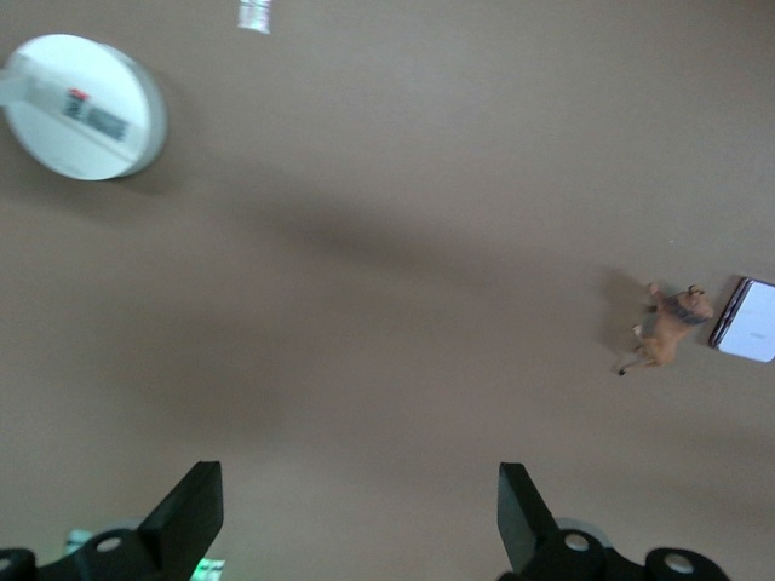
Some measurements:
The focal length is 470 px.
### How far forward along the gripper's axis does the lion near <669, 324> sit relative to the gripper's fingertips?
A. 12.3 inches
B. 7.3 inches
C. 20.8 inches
A. 12.3 inches

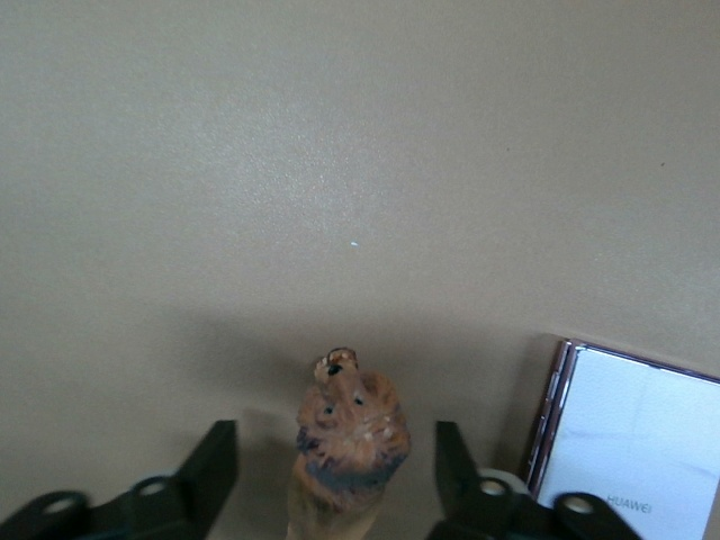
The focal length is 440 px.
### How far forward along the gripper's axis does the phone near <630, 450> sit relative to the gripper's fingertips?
0.5 inches

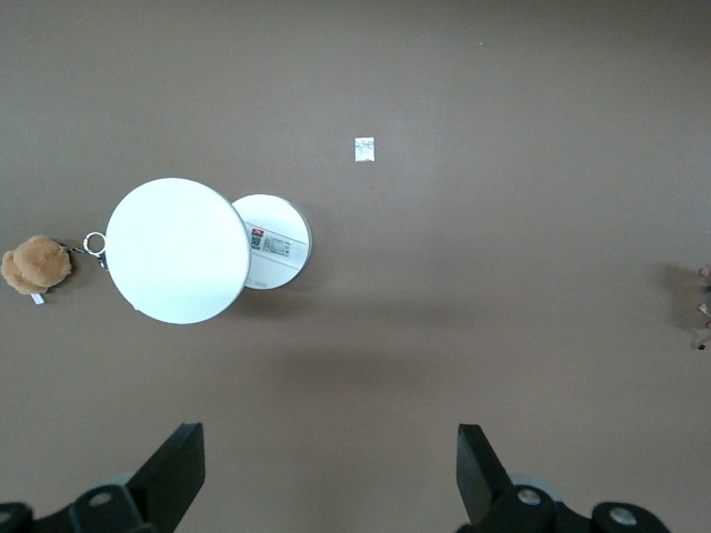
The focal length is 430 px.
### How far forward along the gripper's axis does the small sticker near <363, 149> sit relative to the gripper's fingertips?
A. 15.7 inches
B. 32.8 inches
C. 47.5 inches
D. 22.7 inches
A. 15.7 inches

